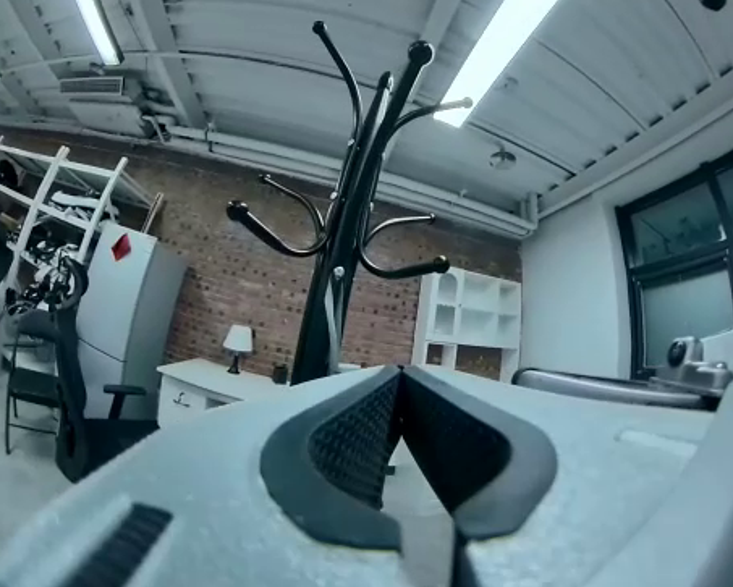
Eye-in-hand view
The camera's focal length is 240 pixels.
> which one closer to camera, the surface at (544,123) or the surface at (303,188)?
the surface at (544,123)
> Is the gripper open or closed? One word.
Closed
> Which one's further back, the surface at (295,308) or the coat stand at (351,227)?
the surface at (295,308)
> Checking: how far is the surface at (512,209) from my camera right now?
about 2.5 metres
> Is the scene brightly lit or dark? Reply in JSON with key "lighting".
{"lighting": "brightly lit"}
> Checking: how far is the surface at (431,248) from my camera right now?
about 2.3 metres
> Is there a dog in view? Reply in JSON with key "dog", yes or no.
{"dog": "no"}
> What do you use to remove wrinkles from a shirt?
An iron
